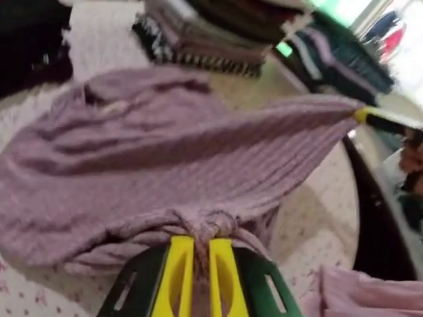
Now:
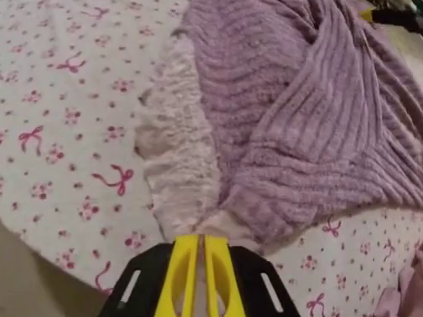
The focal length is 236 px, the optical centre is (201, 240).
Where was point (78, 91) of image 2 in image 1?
out of view
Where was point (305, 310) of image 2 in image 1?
out of view
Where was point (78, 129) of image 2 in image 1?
out of view
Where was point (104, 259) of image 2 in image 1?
out of view
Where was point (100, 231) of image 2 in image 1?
out of view
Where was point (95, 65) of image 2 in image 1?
out of view
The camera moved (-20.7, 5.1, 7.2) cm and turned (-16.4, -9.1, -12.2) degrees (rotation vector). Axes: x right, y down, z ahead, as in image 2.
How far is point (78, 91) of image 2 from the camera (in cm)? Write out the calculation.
In image 1: out of view, so can't triangulate
Estimated depth ≈ 18.2 cm
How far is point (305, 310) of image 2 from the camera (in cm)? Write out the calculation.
In image 1: out of view, so can't triangulate
Estimated depth ≈ 23.1 cm
